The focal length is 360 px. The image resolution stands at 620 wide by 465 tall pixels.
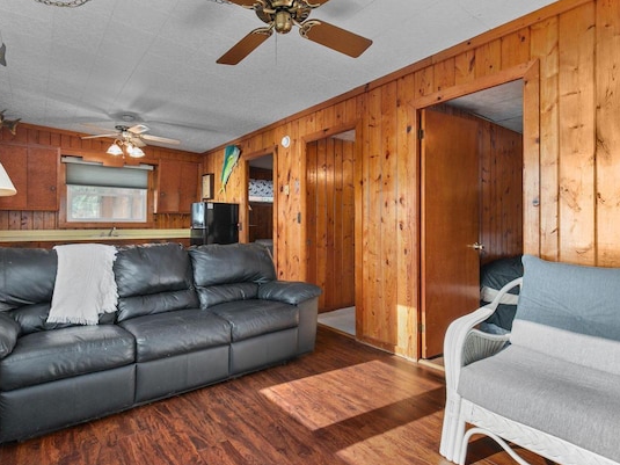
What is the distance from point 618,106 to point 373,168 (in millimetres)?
1798

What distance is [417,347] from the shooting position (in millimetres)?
3110

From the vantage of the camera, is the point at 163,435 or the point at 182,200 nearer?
the point at 163,435

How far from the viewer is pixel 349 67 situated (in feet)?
10.3

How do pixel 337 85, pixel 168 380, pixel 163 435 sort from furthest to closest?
1. pixel 337 85
2. pixel 168 380
3. pixel 163 435

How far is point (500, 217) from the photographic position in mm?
4275

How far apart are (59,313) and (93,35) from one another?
197cm

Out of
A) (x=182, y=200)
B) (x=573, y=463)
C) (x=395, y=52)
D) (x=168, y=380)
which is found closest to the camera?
(x=573, y=463)

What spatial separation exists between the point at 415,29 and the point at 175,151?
4.92 metres

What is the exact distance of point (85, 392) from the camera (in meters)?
1.97

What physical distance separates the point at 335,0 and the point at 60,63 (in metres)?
2.40

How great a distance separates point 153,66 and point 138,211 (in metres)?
3.53

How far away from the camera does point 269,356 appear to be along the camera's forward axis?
2.83 meters

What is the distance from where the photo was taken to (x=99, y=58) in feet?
9.30

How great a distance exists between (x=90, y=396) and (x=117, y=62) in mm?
2575

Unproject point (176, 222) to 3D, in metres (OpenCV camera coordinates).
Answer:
(-2.44, -0.19, 6.36)

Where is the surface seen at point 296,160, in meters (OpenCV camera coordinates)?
(-0.18, -0.90, 4.47)

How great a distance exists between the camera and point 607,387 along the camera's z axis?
1.58 m

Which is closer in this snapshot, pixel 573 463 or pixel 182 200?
pixel 573 463

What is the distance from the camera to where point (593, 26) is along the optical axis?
2.18m

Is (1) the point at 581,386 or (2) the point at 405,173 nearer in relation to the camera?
(1) the point at 581,386

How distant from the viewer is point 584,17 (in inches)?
86.9

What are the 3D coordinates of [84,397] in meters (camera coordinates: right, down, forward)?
(-1.29, 0.94, 1.96)
